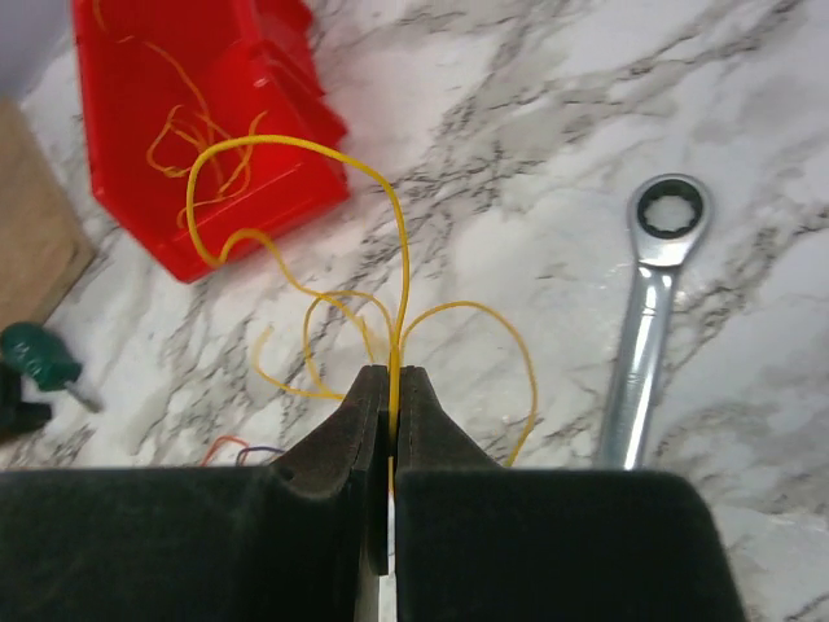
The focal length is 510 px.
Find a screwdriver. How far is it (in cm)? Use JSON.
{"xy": [33, 350], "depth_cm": 35.2}
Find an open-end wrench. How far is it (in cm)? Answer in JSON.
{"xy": [661, 249], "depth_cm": 21.1}
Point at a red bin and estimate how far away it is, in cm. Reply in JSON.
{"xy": [242, 31], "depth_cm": 23.6}
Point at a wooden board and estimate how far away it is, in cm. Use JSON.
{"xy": [44, 245], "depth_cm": 38.8}
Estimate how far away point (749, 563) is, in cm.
19.1
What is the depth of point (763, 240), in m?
0.20
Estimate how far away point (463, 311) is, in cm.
25.4
